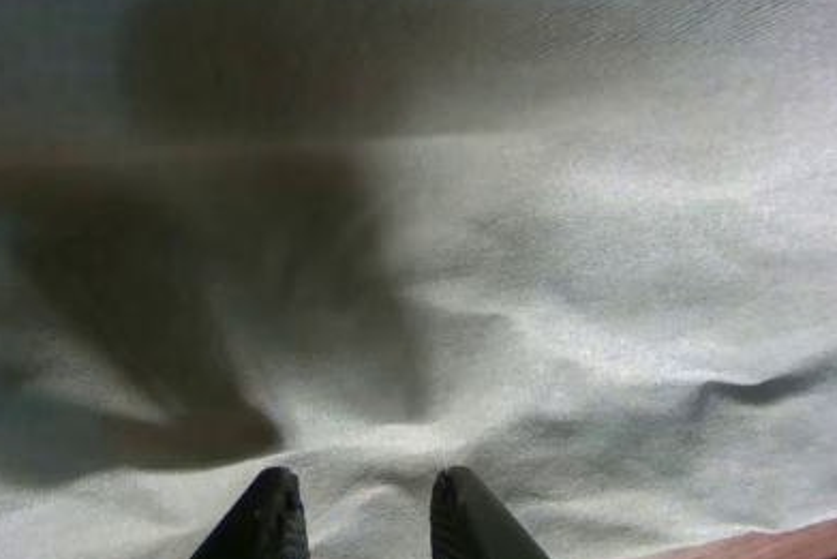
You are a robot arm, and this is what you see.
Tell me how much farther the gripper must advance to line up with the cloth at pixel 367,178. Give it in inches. 0.5 inches ahead.
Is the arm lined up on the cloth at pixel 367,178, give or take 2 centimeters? No.
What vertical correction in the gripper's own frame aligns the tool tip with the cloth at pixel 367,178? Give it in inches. The gripper should go 1.7 inches up.
